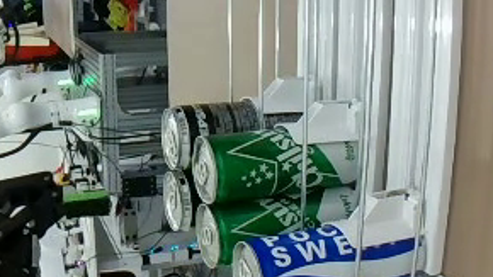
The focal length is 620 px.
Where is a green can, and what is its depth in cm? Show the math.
Position in the image: (252, 165)
Edges: (271, 130), (278, 194)
Size in the image = √((278 − 271)² + (194 − 130)²) = 64 px
Actual size ≈ 5.0 cm
Depth = focal length × actual size / size in the image = 620 × 5.0 / 64 = 48.4 cm
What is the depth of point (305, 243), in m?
0.41
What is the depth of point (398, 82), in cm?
44.5
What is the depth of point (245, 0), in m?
0.71
